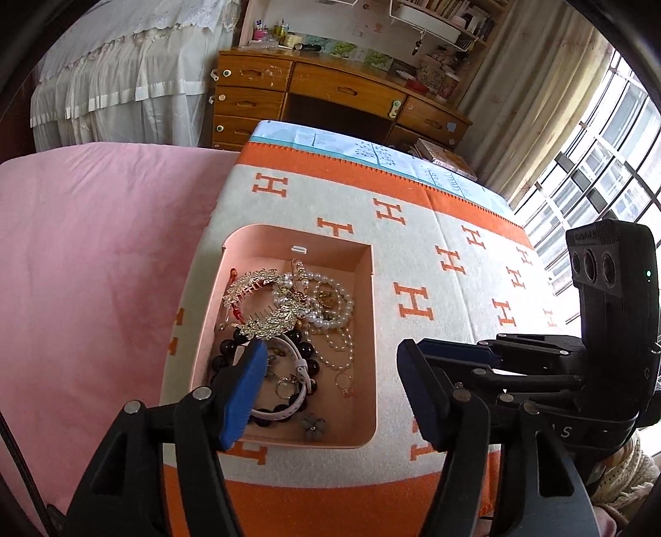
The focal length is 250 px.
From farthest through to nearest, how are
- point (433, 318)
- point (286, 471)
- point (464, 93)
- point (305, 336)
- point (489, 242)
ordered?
1. point (464, 93)
2. point (489, 242)
3. point (433, 318)
4. point (305, 336)
5. point (286, 471)

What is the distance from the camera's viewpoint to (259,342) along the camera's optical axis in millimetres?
109

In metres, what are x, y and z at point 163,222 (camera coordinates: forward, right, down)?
(0.396, -0.311, -0.109)

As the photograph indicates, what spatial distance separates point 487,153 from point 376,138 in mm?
555

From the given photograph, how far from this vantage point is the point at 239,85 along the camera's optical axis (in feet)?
2.696

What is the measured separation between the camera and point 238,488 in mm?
138

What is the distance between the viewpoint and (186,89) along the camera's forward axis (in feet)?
2.454

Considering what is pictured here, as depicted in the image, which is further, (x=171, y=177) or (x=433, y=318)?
(x=171, y=177)

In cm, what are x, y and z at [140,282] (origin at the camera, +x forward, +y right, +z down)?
(32.6, -30.3, 0.4)

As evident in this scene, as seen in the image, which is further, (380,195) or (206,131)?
(206,131)

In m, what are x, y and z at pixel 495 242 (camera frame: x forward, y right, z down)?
(0.419, 0.327, -0.074)

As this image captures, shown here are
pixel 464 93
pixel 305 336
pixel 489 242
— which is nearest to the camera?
pixel 305 336

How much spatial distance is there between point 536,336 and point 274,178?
14.09 inches

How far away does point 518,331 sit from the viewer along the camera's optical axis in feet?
1.012

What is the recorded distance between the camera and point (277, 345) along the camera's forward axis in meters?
0.199

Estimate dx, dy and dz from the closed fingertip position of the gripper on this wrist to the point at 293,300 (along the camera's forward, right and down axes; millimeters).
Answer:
(80, -30, -18)

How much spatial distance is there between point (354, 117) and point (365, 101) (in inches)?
6.31

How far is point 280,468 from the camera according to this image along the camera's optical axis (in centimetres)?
15.8

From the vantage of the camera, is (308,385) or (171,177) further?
(171,177)

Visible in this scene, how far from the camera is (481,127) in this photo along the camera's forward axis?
87.3 cm

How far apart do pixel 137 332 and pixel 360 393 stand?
1.045 feet

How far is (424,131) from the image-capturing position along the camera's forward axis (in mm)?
978

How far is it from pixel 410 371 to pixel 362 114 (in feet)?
4.123

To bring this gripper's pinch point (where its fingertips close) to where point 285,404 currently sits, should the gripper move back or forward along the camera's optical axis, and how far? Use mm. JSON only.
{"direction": "forward", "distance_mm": 56}

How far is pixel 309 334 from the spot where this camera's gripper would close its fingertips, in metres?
0.097

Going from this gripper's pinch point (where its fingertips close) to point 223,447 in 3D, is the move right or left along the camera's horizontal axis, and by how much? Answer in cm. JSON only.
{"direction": "left", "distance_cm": 3.1}

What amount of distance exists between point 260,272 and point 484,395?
0.202 m
